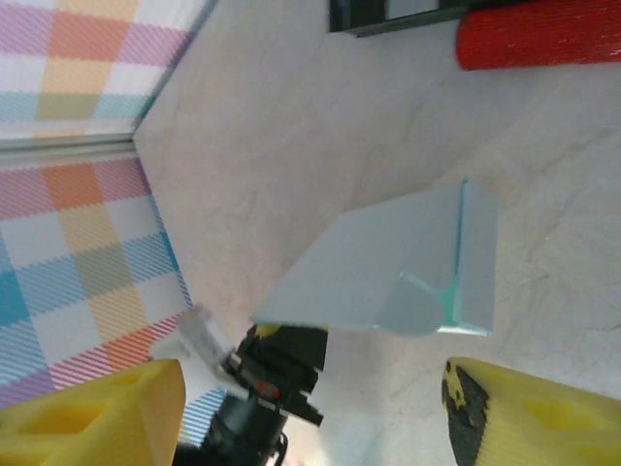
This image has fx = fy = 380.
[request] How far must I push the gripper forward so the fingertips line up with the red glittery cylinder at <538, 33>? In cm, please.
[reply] approximately 19.5 centimetres
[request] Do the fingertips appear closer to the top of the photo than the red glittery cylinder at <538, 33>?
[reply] no
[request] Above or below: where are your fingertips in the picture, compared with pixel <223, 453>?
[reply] above
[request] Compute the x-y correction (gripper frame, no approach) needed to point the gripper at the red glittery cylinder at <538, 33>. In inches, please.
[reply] right: 5.5 inches and up: 3.2 inches
